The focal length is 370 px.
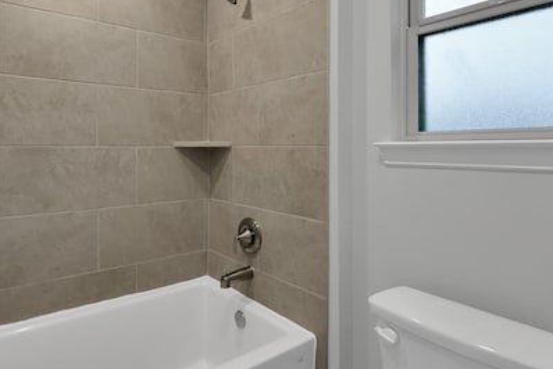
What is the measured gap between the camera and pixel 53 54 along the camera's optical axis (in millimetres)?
1458

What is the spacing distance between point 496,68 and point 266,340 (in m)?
1.35

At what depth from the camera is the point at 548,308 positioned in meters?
1.17

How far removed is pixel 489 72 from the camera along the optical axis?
130 cm

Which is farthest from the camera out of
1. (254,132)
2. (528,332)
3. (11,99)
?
(254,132)

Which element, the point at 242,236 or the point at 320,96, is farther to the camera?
the point at 242,236

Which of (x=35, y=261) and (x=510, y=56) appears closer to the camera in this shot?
(x=510, y=56)

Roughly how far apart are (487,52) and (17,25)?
177 cm

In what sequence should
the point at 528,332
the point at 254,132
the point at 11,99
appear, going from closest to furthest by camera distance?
1. the point at 528,332
2. the point at 11,99
3. the point at 254,132

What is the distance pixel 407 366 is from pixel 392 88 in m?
0.92

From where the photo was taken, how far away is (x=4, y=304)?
1447 millimetres

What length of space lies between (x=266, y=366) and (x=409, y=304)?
53cm

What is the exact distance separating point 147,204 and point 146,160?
9.0 inches

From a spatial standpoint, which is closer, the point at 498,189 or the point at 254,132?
the point at 498,189

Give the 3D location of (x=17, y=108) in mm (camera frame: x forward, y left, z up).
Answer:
(1389, 1084, 315)

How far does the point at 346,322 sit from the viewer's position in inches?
61.6

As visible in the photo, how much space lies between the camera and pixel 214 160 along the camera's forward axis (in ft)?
6.69

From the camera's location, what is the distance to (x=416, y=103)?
1453mm

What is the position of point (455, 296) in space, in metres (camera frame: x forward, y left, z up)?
(1.33, -0.55, -0.35)

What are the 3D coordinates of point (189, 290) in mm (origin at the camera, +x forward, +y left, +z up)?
(1969, 469, -550)

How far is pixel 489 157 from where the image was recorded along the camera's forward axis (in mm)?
1212

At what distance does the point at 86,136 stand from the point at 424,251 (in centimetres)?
145

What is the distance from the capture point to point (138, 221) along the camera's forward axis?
5.94 ft
